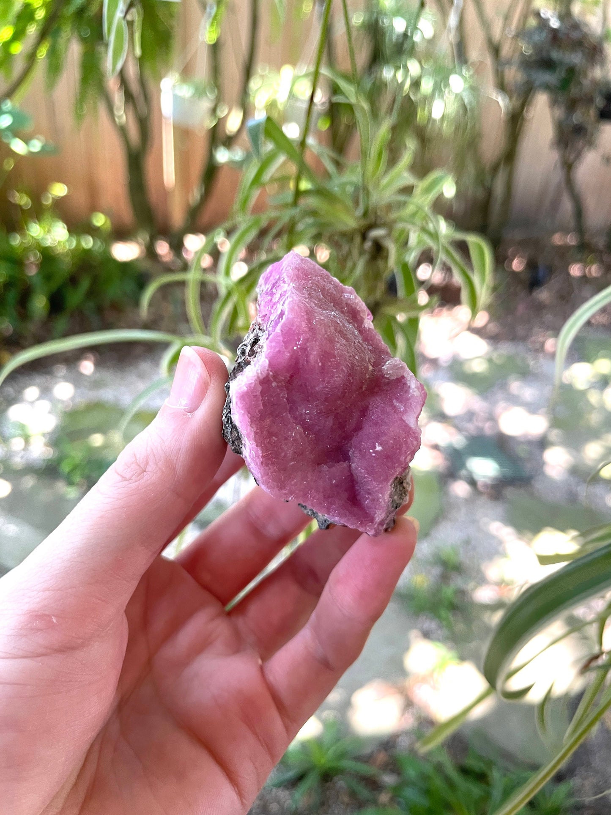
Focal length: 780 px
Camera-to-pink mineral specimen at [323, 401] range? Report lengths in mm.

Roughly 163 millimetres from the viewpoint.

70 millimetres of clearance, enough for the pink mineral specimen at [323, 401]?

yes

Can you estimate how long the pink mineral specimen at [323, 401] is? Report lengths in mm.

My estimate is 60 millimetres.

